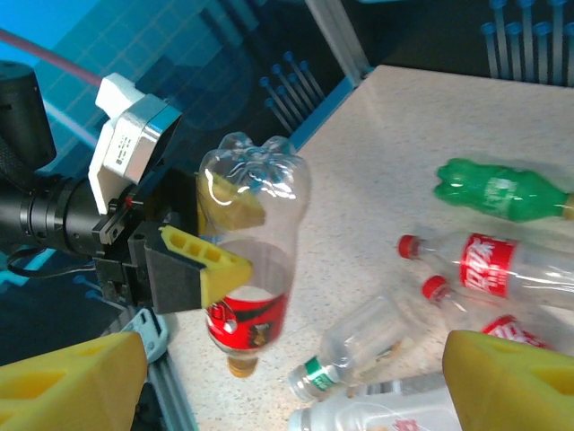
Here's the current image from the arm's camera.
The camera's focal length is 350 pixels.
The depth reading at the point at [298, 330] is 499 mm.
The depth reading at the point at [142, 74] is 594 mm.
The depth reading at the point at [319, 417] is 357 mm.
